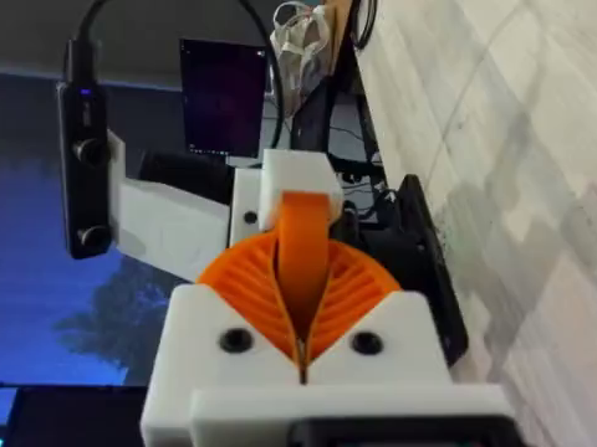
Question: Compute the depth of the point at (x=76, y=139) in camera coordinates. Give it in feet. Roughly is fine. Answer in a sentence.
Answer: The distance from the camera to the point at (x=76, y=139) comes out to 1 ft.

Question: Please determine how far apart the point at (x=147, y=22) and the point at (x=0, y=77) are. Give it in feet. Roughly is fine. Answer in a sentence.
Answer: A straight line from the point at (x=147, y=22) to the point at (x=0, y=77) would be 3 ft long.

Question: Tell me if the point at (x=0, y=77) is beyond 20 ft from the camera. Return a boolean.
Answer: false

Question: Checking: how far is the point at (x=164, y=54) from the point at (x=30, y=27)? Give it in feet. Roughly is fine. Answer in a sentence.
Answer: The distance from the point at (x=164, y=54) to the point at (x=30, y=27) is 3 ft.

